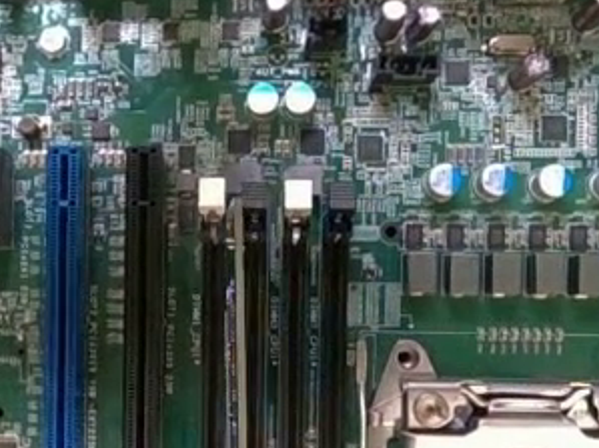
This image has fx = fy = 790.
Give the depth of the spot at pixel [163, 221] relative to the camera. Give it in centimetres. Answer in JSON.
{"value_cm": 20.4}
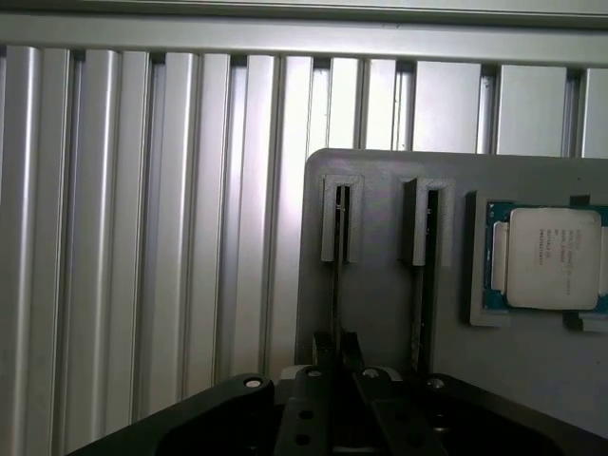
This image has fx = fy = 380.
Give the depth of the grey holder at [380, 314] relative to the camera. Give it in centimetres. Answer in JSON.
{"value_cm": 17.1}
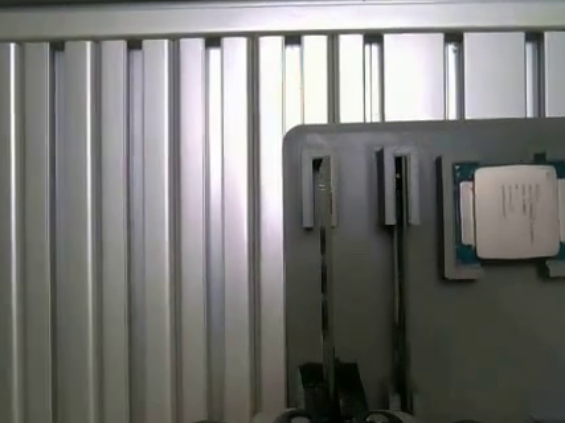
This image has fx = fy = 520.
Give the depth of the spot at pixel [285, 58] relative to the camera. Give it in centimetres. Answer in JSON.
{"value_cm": 26.4}
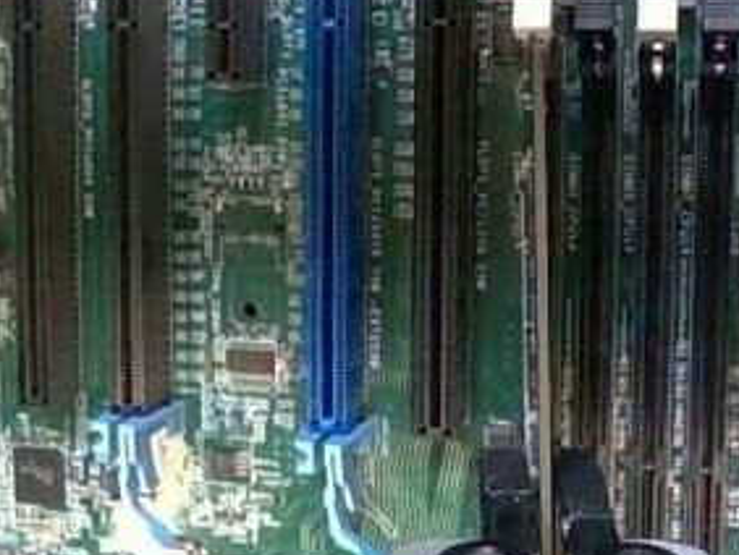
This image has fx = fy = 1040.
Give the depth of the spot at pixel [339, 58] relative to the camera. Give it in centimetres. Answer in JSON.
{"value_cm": 18.7}
